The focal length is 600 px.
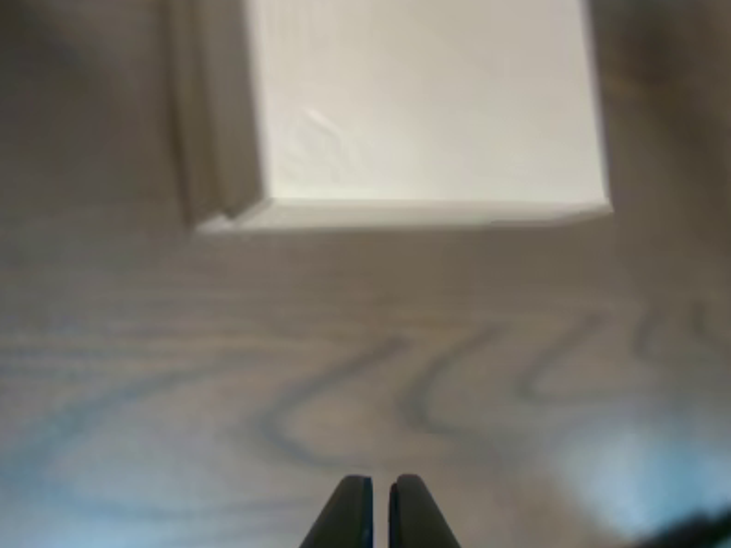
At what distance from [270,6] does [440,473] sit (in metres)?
0.281

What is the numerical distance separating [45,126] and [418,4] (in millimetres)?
171

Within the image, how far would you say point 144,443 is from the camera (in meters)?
0.280

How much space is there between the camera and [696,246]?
0.554m

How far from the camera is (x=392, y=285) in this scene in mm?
363

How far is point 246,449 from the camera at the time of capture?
30.6cm

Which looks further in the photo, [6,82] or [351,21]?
[6,82]

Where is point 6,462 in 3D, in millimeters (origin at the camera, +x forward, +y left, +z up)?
(250, 150, -79)

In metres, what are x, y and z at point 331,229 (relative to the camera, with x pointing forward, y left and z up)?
(0.344, 0.019, 0.025)

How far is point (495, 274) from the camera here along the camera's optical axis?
41.0 centimetres

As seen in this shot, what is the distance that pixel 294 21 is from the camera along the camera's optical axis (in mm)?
223

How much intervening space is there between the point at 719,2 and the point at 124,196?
632 mm

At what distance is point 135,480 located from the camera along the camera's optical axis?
27.6cm

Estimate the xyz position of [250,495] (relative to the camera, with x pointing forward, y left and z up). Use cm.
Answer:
(30.5, 5.9, -11.4)

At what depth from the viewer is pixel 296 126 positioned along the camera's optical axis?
22.0cm

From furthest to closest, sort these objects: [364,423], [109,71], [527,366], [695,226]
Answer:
[695,226] → [527,366] → [364,423] → [109,71]

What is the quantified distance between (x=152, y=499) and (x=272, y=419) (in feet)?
0.225

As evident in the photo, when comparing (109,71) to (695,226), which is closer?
(109,71)

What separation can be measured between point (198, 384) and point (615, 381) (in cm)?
33.5

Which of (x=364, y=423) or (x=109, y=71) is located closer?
(x=109, y=71)

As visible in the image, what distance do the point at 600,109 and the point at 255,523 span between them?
40.8 cm

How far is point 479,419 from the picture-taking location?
0.392 meters

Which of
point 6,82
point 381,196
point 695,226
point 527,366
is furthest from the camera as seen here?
point 695,226
